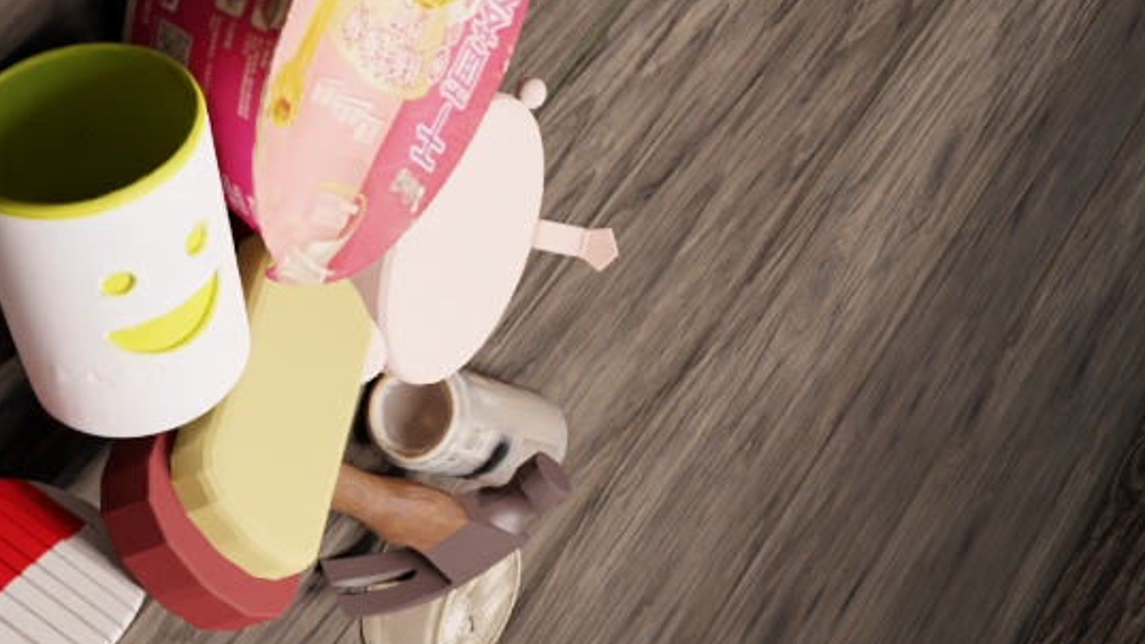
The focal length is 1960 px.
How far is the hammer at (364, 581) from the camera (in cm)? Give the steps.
Edge pixels: (100, 484), (562, 501)
Actual size across the line of sight ≈ 19.7 cm
Size in the image = √((562 - 100)² + (501 - 484)²) = 462 px
Depth = focal length × actual size / size in the image = 1960 × 19.7 / 462 = 83.6 cm
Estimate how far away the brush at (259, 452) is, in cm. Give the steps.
Edge pixels: (352, 285), (156, 601)
Actual size across the line of sight ≈ 13.8 cm
Size in the image = √((352 - 156)² + (601 - 285)²) = 372 px
Depth = focal length × actual size / size in the image = 1960 × 13.8 / 372 = 72.7 cm
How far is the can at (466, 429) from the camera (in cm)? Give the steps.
Edge pixels: (366, 429), (568, 429)
Actual size across the line of sight ≈ 10.0 cm
Size in the image = 568 - 366 = 202 px
Depth = focal length × actual size / size in the image = 1960 × 10.0 / 202 = 97.0 cm
